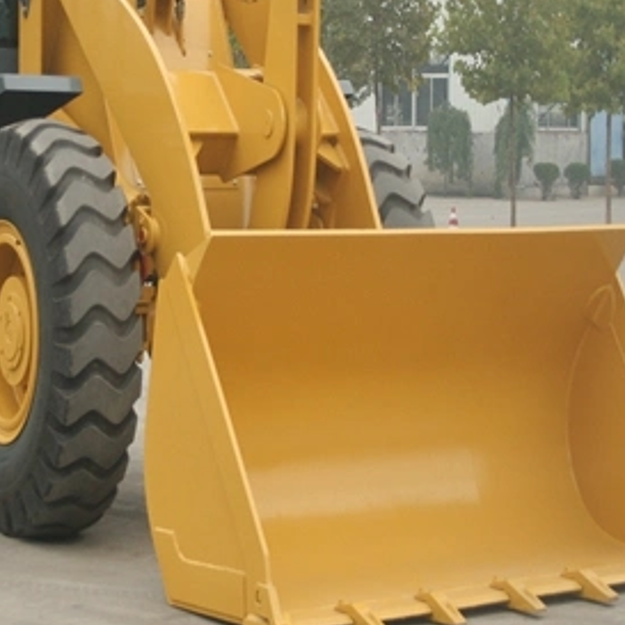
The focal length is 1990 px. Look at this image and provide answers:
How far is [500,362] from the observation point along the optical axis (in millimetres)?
7523

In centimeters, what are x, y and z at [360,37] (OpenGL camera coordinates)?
(83, 469, -3391)

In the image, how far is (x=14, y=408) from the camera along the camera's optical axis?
7621 millimetres

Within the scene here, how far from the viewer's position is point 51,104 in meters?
8.00

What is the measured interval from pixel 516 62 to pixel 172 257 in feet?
93.4

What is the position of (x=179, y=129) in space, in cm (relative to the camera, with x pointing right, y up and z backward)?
(-48, 66, -718)

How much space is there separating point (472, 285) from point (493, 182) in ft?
146

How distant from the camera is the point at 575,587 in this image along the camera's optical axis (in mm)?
6891

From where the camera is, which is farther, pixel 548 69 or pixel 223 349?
pixel 548 69

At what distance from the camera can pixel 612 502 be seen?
7.42 meters

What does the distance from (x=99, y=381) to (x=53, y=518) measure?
629 mm

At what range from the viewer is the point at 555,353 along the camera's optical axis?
7.67 m

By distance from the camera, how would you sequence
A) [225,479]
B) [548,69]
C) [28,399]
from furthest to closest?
[548,69] → [28,399] → [225,479]

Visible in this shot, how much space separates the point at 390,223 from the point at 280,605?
2601 millimetres

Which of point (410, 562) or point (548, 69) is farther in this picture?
point (548, 69)

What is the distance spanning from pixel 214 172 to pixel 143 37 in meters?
0.78

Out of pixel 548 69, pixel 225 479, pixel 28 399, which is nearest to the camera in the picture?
pixel 225 479

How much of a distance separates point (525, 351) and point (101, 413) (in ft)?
5.38

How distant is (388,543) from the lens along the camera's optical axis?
22.5 feet

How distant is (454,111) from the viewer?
51905 mm

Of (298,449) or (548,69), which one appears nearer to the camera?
(298,449)

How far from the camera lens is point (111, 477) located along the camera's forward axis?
23.9 feet

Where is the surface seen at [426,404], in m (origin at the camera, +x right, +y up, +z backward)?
(0.41, -0.33, -7.33)
